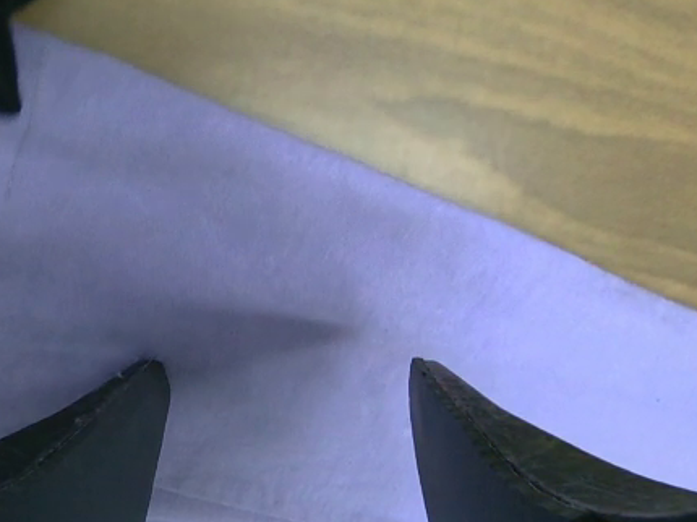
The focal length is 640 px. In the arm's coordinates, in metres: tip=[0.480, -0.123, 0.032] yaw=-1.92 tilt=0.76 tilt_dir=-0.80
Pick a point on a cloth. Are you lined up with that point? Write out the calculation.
Cloth: pixel (2, 260)
Going straight down, the gripper lands at: (266, 354)
Offset right in the image ≈ -0.058 m
Offset up in the image ≈ 0.029 m
Image right, in the arm's axes = (cos(yaw), sin(yaw)) = (cos(-1.92), sin(-1.92)) = (-0.342, -0.940)
Image up, in the arm's axes = (-sin(yaw), cos(yaw)) = (0.940, -0.342)
Move = offset right × image right + offset up × image up = -0.058 × (-0.342, -0.940) + 0.029 × (0.940, -0.342) = (0.047, 0.045) m
New position = tip + move = (0.480, -0.123) + (0.047, 0.045) = (0.527, -0.078) m
Distance to move = √(0.047² + 0.045²) = 0.065 m
Lined up (within 0.02 m)? 0.065 ≥ 0.02, so no
